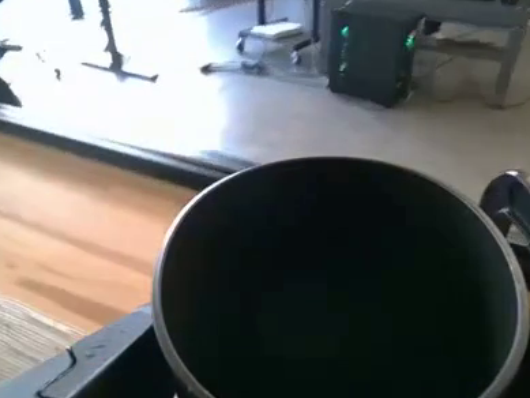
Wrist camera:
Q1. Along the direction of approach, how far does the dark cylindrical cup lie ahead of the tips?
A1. About 2.0 centimetres, forward only.

